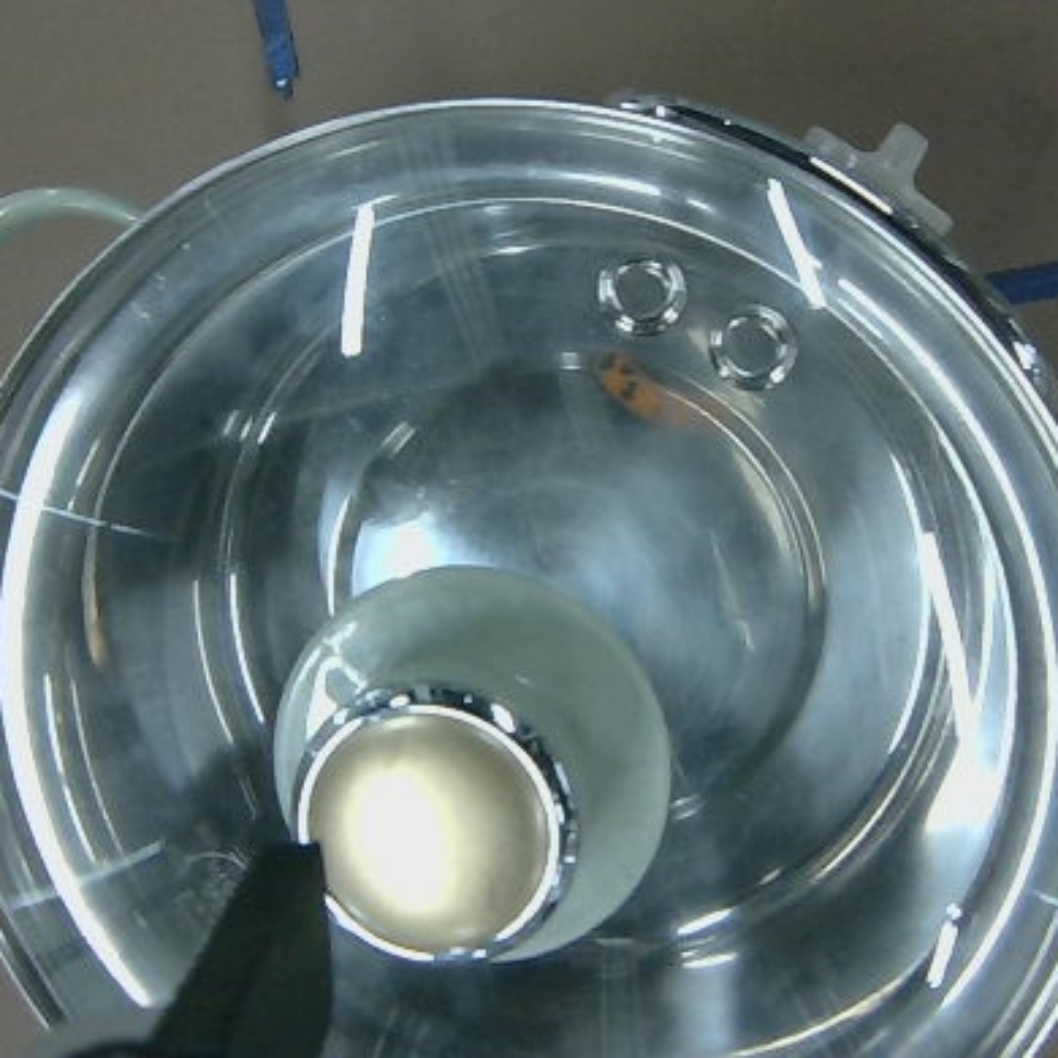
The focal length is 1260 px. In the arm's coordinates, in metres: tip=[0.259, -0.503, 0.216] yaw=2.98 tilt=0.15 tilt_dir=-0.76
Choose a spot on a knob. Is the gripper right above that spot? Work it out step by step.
Knob: pixel (432, 823)
Where the gripper would land: (736, 603)
Error right in the picture ≈ -0.042 m
Error up in the picture ≈ -0.005 m
Picture right, in the arm's axes = (cos(yaw), sin(yaw)) = (cos(2.98), sin(2.98)) = (-0.987, 0.161)
Picture up, in the arm's axes = (-sin(yaw), cos(yaw)) = (-0.161, -0.987)
Move = error right × picture right + error up × picture up = -0.042 × (-0.987, 0.161) + (-0.005) × (-0.161, -0.987) = (0.042, -0.002) m
Goal = tip + move = (0.259, -0.503) + (0.042, -0.002) = (0.301, -0.505) m
Distance to move = √(0.042² + (-0.002)²) = 0.042 m
Lined up (within 0.02 m)? 0.042 ≥ 0.02, so no
